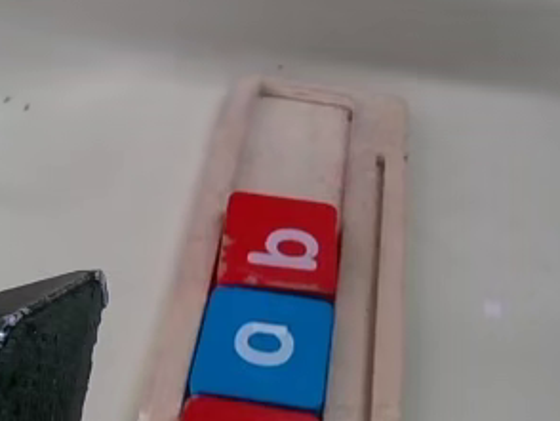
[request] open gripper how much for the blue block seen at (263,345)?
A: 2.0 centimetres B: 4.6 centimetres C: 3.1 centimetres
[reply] C
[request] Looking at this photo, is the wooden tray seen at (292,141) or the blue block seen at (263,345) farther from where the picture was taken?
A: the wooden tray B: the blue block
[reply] A
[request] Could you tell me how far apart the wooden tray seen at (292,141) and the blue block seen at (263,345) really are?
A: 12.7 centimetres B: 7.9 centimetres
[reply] B
